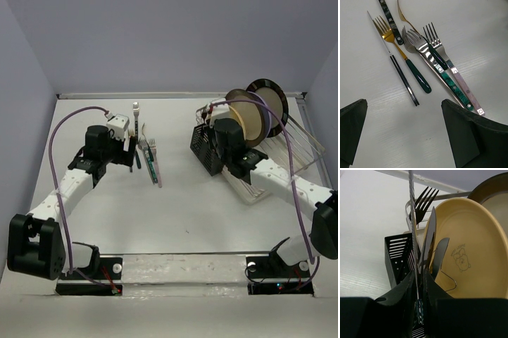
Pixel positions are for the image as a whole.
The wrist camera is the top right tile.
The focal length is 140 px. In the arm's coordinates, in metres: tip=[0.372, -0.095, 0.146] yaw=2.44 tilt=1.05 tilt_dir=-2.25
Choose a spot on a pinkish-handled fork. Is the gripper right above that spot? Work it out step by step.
Pinkish-handled fork: pixel (463, 85)
Where the gripper would land: (409, 104)
Offset right in the picture: about 0.107 m
Offset up in the picture: about 0.034 m
Picture right, in the arm's axes = (cos(yaw), sin(yaw)) = (cos(2.44), sin(2.44)) = (-0.764, 0.645)
Picture up, in the arm's axes = (-sin(yaw), cos(yaw)) = (-0.645, -0.764)
Move = offset right * picture right + offset up * picture up = 0.107 * (-0.764, 0.645) + 0.034 * (-0.645, -0.764) = (-0.104, 0.043) m
New position = tip + move = (0.372, -0.095) + (-0.104, 0.043) = (0.268, -0.052) m
Length of the move = sqrt((-0.104)^2 + 0.043^2) = 0.113 m
Lined up (within 0.02 m)? 0.113 >= 0.02, so no
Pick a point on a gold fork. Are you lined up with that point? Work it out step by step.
Gold fork: pixel (413, 70)
Where the gripper would land: (409, 104)
Offset right in the picture: about 0.009 m
Offset up in the picture: about 0.067 m
Picture right, in the arm's axes = (cos(yaw), sin(yaw)) = (cos(2.44), sin(2.44)) = (-0.764, 0.645)
Picture up, in the arm's axes = (-sin(yaw), cos(yaw)) = (-0.645, -0.764)
Move = offset right * picture right + offset up * picture up = 0.009 * (-0.764, 0.645) + 0.067 * (-0.645, -0.764) = (-0.050, -0.045) m
New position = tip + move = (0.372, -0.095) + (-0.050, -0.045) = (0.322, -0.140) m
Length of the move = sqrt((-0.050)^2 + (-0.045)^2) = 0.067 m
Lined up (within 0.02 m)? 0.067 >= 0.02, so no
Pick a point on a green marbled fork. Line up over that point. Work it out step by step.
Green marbled fork: pixel (450, 84)
Where the gripper would land: (409, 104)
Offset right in the picture: about 0.082 m
Offset up in the picture: about 0.038 m
Picture right, in the arm's axes = (cos(yaw), sin(yaw)) = (cos(2.44), sin(2.44)) = (-0.764, 0.645)
Picture up, in the arm's axes = (-sin(yaw), cos(yaw)) = (-0.645, -0.764)
Move = offset right * picture right + offset up * picture up = 0.082 * (-0.764, 0.645) + 0.038 * (-0.645, -0.764) = (-0.087, 0.024) m
New position = tip + move = (0.372, -0.095) + (-0.087, 0.024) = (0.285, -0.071) m
Length of the move = sqrt((-0.087)^2 + 0.024^2) = 0.090 m
Lined up before the move (within 0.02 m)? 0.090 >= 0.02, so no
